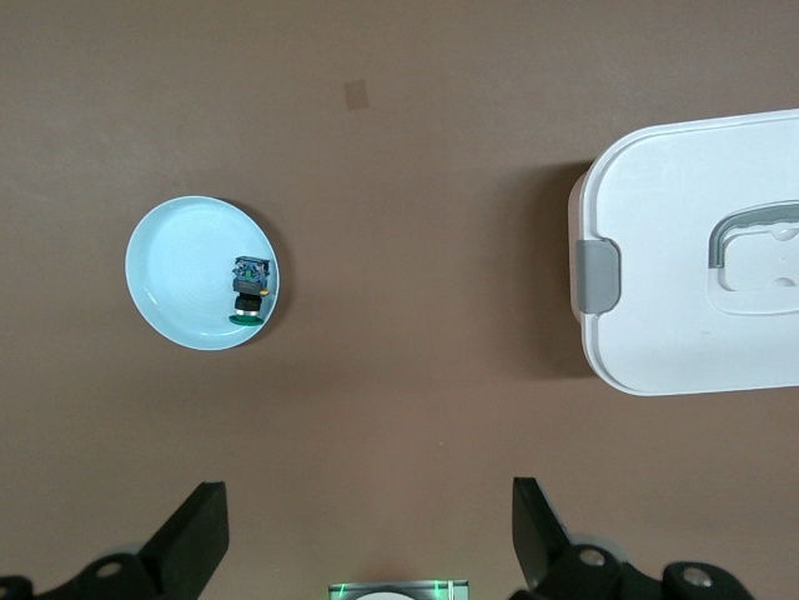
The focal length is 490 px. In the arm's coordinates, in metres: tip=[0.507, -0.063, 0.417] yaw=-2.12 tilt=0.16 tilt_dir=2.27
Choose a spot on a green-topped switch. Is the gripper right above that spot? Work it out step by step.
Green-topped switch: pixel (250, 291)
Going straight down, the gripper lands at: (412, 272)
Gap right in the image ~ -0.187 m
Gap up in the image ~ -0.015 m
Image right, in the arm's axes = (cos(yaw), sin(yaw)) = (cos(-2.12), sin(-2.12)) = (-0.522, -0.853)
Image up, in the arm's axes = (-sin(yaw), cos(yaw)) = (0.853, -0.522)
Move = gap right * image right + gap up * image up = -0.187 * (-0.522, -0.853) + (-0.015) * (0.853, -0.522) = (0.085, 0.167) m
Goal = tip + move = (0.507, -0.063) + (0.085, 0.167) = (0.592, 0.104) m
Distance to move = sqrt(0.085**2 + 0.167**2) = 0.187 m
Lined up (within 0.02 m)? 0.187 >= 0.02, so no
